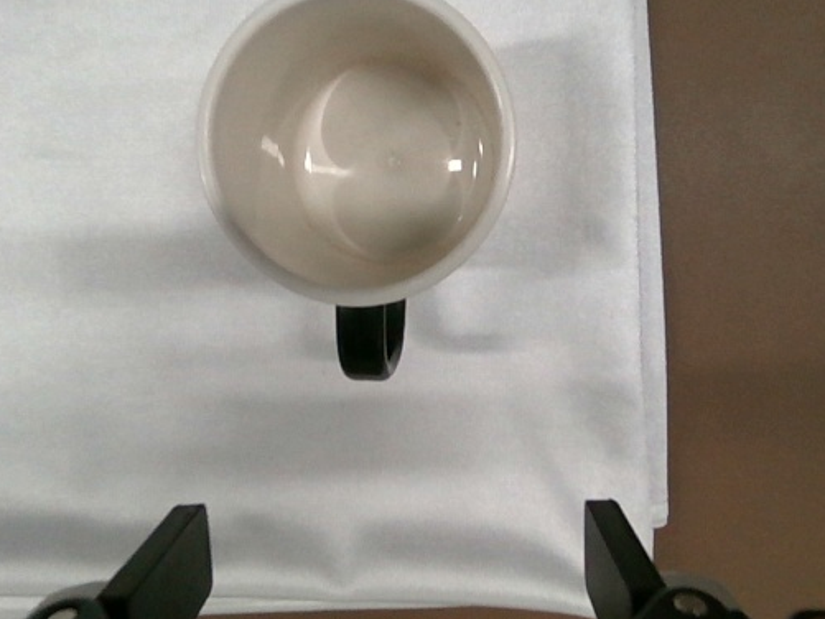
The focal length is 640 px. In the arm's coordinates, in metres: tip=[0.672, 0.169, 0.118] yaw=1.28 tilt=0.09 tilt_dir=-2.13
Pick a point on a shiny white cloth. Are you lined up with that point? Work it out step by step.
Shiny white cloth: pixel (112, 374)
Where the gripper would land: (435, 393)
Gap right in the picture ≈ -0.146 m
Gap up in the picture ≈ 0.007 m
Picture right, in the arm's axes = (cos(yaw), sin(yaw)) = (cos(1.28), sin(1.28)) = (0.287, 0.958)
Picture up, in the arm's axes = (-sin(yaw), cos(yaw)) = (-0.958, 0.287)
Move = gap right * picture right + gap up * picture up = -0.146 * (0.287, 0.958) + 0.007 * (-0.958, 0.287) = (-0.049, -0.138) m
New position = tip + move = (0.672, 0.169) + (-0.049, -0.138) = (0.623, 0.031) m
Length of the move = sqrt((-0.049)^2 + (-0.138)^2) = 0.146 m
Lined up (within 0.02 m)? 0.146 >= 0.02, so no
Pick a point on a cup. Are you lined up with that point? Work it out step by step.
Cup: pixel (358, 119)
Where the gripper would land: (435, 393)
Gap right in the picture ≈ -0.032 m
Gap up in the picture ≈ 0.118 m
Picture right, in the arm's axes = (cos(yaw), sin(yaw)) = (cos(1.28), sin(1.28)) = (0.287, 0.958)
Picture up, in the arm's axes = (-sin(yaw), cos(yaw)) = (-0.958, 0.287)
Move = gap right * picture right + gap up * picture up = -0.032 * (0.287, 0.958) + 0.118 * (-0.958, 0.287) = (-0.122, 0.003) m
New position = tip + move = (0.672, 0.169) + (-0.122, 0.003) = (0.550, 0.172) m
Length of the move = sqrt((-0.122)^2 + 0.003^2) = 0.122 m
Lined up (within 0.02 m)? 0.122 >= 0.02, so no
